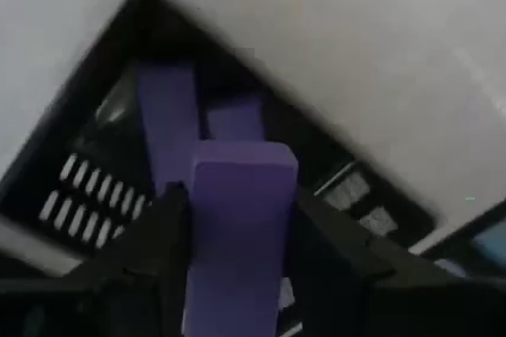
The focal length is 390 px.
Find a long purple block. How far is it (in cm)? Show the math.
Pixel: (166, 91)
Opposite edges: (145, 130), (199, 125)
Span in pixels = √((199 - 145)² + (130 - 125)²) = 54 px
Actual span ≈ 2.5 cm
Depth = focal length · actual span / span in pixels = 390 · 2.5 / 54 = 18.1 cm
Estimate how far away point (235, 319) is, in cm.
10.6
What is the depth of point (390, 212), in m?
0.173
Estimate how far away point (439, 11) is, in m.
0.178
